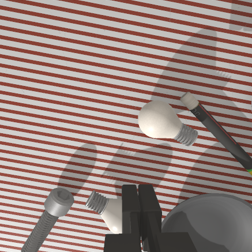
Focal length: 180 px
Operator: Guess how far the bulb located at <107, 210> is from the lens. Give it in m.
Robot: I'd say 0.162 metres.
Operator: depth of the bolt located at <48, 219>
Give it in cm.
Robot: Maybe 16.9 centimetres.
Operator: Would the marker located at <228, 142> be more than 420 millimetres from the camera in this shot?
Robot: No.
